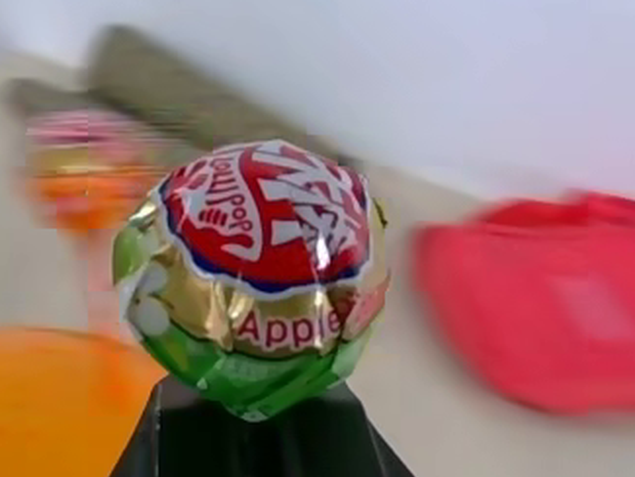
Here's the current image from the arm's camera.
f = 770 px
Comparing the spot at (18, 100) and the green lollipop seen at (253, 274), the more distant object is the spot at (18, 100).
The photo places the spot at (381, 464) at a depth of 7.0 cm.
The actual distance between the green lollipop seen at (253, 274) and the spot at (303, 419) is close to 1.6 cm.
